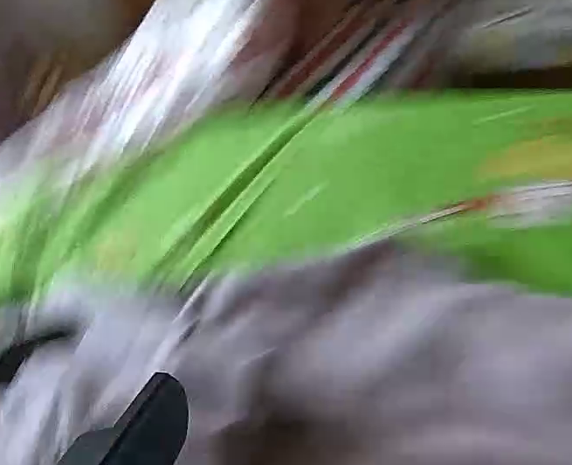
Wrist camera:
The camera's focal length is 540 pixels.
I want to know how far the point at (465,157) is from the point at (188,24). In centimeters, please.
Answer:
Just about 121.6 cm.
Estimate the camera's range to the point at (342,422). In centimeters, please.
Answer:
25.0 cm from the camera.
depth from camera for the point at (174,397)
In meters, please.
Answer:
I'd estimate 0.116 m.
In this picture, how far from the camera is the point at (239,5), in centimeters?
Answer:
125.9 cm or so.
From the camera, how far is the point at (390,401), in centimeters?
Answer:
Somewhere near 24.7 cm.
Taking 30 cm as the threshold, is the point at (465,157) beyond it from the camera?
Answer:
Yes
